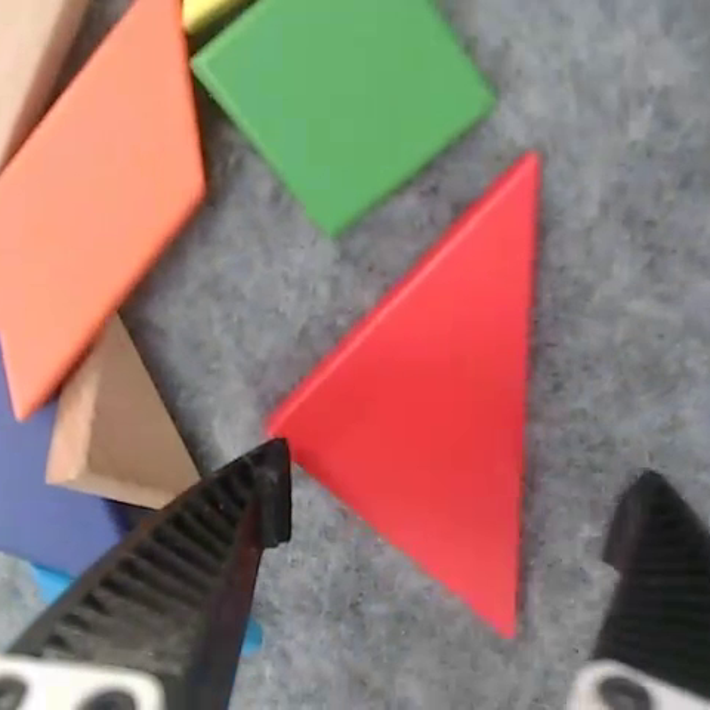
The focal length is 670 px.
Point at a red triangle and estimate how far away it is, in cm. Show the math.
Position in the image: (434, 385)
Endpoints: (300, 383), (527, 395)
Apparent size = sqrt((527 - 300)**2 + (395 - 383)**2) = 227 px
Physical size ~ 4.3 cm
Depth = focal length * physical size / apparent size = 670 * 4.3 / 227 = 12.7 cm
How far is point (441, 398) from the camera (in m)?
0.125
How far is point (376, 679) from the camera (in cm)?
14.8
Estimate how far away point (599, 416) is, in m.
0.133
